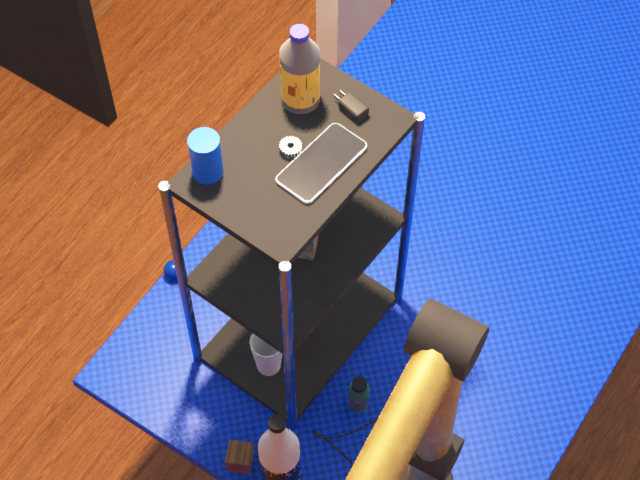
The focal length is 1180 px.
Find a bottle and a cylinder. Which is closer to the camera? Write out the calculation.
Bottle: at (279, 452), depth ~ 211.1 cm
Cylinder: at (205, 155), depth ~ 184.2 cm
Depths: 184.2 < 211.1
Answer: cylinder
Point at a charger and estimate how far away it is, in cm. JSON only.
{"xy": [352, 107], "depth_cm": 196.4}
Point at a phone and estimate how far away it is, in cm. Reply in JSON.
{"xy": [321, 163], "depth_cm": 192.1}
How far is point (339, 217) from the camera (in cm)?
224.4
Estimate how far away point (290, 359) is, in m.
2.090
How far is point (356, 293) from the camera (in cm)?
251.1
